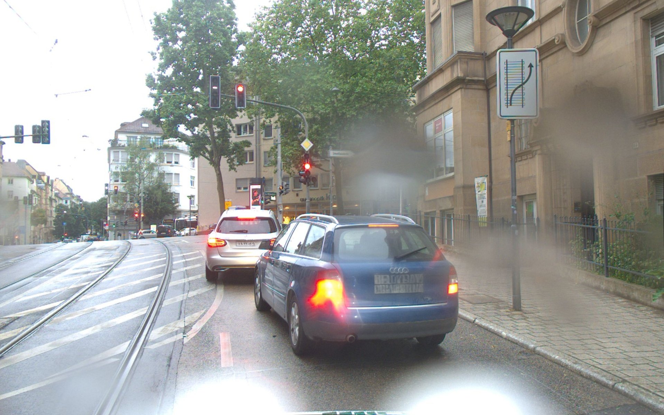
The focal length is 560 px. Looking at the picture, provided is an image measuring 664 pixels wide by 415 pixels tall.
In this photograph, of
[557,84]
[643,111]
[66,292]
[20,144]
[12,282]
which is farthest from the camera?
[20,144]

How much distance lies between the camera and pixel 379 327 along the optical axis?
207 inches

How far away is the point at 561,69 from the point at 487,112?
12.7ft

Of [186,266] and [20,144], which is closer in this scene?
[186,266]

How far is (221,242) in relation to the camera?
11.3 m

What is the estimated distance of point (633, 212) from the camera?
10.3 m

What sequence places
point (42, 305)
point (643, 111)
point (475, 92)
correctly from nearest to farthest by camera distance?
point (42, 305)
point (643, 111)
point (475, 92)

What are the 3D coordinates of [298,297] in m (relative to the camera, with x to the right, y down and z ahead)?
(-0.41, 0.95, 6.00)

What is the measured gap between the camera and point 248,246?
446 inches

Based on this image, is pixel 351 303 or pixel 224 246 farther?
pixel 224 246

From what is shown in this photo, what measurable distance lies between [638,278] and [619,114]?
14.0 ft

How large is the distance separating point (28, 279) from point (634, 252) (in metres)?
12.9

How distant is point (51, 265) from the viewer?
1637 cm

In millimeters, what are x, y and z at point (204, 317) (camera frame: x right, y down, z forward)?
(-1899, 1549, 7970)

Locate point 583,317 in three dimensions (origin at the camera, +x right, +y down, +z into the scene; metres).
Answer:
(3.32, 1.46, 7.55)

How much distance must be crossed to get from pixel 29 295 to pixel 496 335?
838 centimetres

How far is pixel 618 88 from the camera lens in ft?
40.9

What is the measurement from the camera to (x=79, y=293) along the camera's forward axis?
10.4 meters

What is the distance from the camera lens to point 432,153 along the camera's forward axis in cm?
2130

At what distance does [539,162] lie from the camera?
47.3 feet

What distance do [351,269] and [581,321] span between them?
12.2 feet

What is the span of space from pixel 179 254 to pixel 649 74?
1409 centimetres

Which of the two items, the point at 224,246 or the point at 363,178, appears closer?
the point at 224,246
